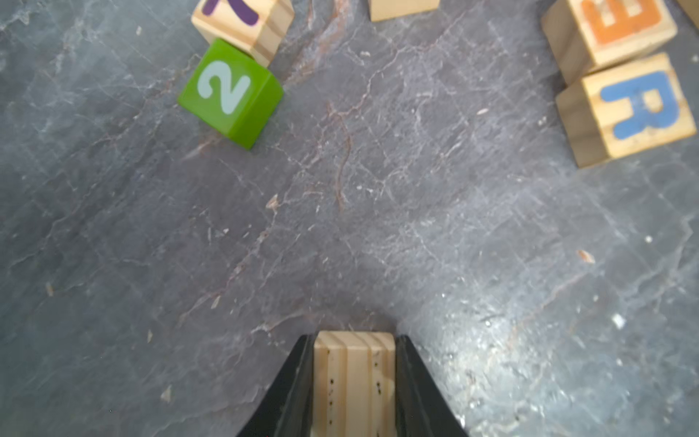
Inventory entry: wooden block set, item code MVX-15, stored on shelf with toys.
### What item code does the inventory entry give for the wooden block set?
The inventory entry gives the item code MVX-15.

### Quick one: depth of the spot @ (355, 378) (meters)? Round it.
0.08 m

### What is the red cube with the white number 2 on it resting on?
The cube is green, not red; it's on a dark, veined surface.

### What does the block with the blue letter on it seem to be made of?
Light-colored wood

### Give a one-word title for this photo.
Blocks

